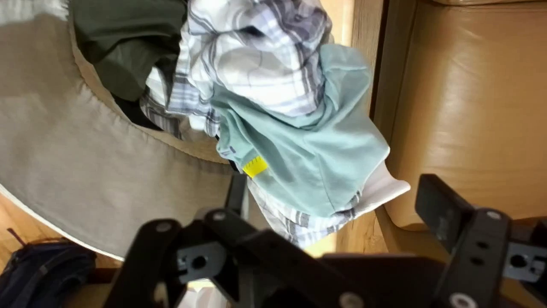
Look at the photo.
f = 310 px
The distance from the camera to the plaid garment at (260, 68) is 24.8 centimetres.
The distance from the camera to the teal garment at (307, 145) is 26.9 centimetres.
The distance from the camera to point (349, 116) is 27.0 centimetres.
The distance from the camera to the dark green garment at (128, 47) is 44.0 centimetres.
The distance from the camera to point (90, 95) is 46.5 centimetres.
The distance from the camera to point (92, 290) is 165.1 centimetres.
